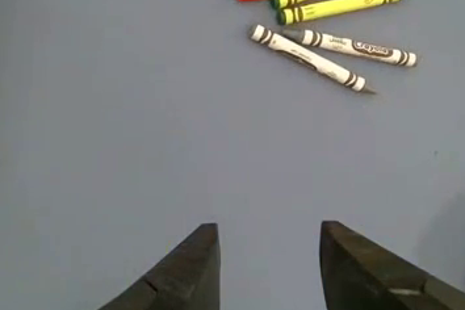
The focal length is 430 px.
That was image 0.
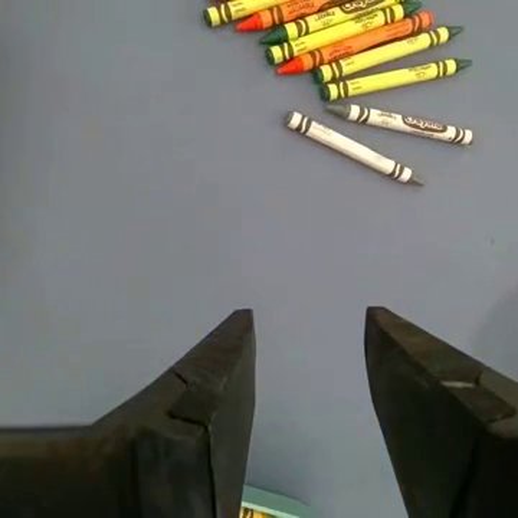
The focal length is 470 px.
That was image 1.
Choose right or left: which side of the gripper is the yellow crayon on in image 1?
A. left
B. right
B.
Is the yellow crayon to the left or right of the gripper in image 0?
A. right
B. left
A.
